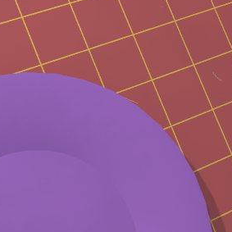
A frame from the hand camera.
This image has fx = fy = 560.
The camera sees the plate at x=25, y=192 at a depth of 35.2cm.
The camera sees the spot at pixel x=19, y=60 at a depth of 37.0cm.
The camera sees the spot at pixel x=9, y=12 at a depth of 37.4cm.
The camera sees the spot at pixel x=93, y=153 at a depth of 36.6cm.
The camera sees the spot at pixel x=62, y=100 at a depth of 36.0cm.
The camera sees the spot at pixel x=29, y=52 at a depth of 37.3cm.
